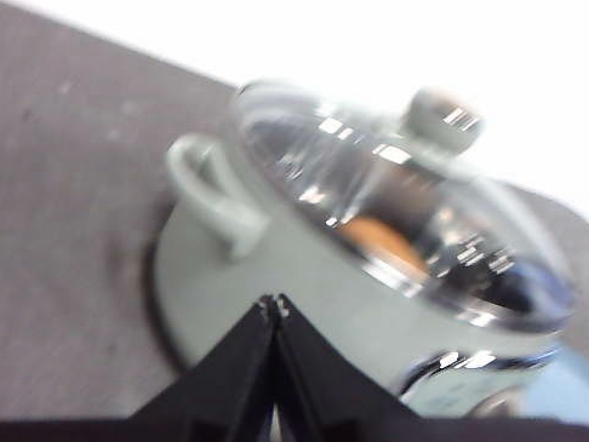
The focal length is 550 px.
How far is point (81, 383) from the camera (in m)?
0.291
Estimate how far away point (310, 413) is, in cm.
8.0
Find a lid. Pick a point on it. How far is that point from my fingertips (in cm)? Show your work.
Where the fingertips would meet: at (273, 312), depth ≈ 13.3 cm
Lid: at (499, 254), depth ≈ 39.7 cm
Ahead = object depth - fingertip depth = 39.7 - 13.3 = 26.4 cm
Right of the fingertips ≈ 16.3 cm
Down from the fingertips ≈ 1.1 cm
Total distance = sqrt(ahead^2 + right^2 + down^2) = sqrt(26.4^2 + 16.3^2 + 1.1^2) = 31.0 cm
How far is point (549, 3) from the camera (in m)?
0.863
